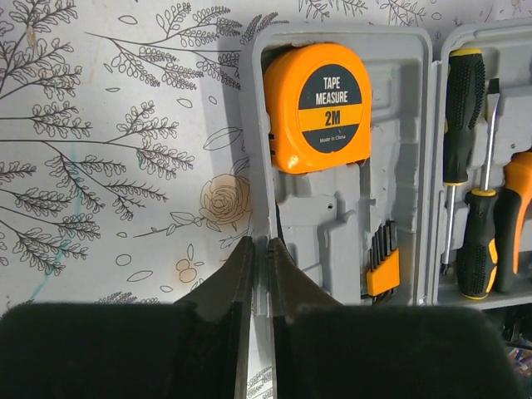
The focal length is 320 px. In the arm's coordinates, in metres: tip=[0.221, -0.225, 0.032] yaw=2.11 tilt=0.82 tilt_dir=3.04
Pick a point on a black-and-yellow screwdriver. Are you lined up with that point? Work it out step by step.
Black-and-yellow screwdriver: at (466, 81)
Going straight down, the gripper lands at: (234, 229)
Error right in the picture ≈ 0.146 m
Error up in the picture ≈ 0.080 m
Picture right, in the arm's axes = (cos(yaw), sin(yaw)) = (cos(2.11), sin(2.11)) = (-0.513, 0.858)
Picture up, in the arm's axes = (-sin(yaw), cos(yaw)) = (-0.858, -0.513)
Move = error right * picture right + error up * picture up = 0.146 * (-0.513, 0.858) + 0.080 * (-0.858, -0.513) = (-0.144, 0.084) m
New position = tip + move = (0.221, -0.225) + (-0.144, 0.084) = (0.077, -0.141) m
Distance to move = sqrt((-0.144)^2 + 0.084^2) = 0.167 m
Lined up (within 0.02 m)? 0.167 >= 0.02, so no
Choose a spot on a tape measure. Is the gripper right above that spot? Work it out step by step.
Tape measure: at (317, 85)
Going straight down, the gripper lands at: (234, 229)
Error right in the picture ≈ 0.028 m
Error up in the picture ≈ 0.071 m
Picture right, in the arm's axes = (cos(yaw), sin(yaw)) = (cos(2.11), sin(2.11)) = (-0.513, 0.858)
Picture up, in the arm's axes = (-sin(yaw), cos(yaw)) = (-0.858, -0.513)
Move = error right * picture right + error up * picture up = 0.028 * (-0.513, 0.858) + 0.071 * (-0.858, -0.513) = (-0.075, -0.012) m
New position = tip + move = (0.221, -0.225) + (-0.075, -0.012) = (0.146, -0.237) m
Distance to move = sqrt((-0.075)^2 + (-0.012)^2) = 0.076 m
Lined up (within 0.02 m)? 0.076 >= 0.02, so no
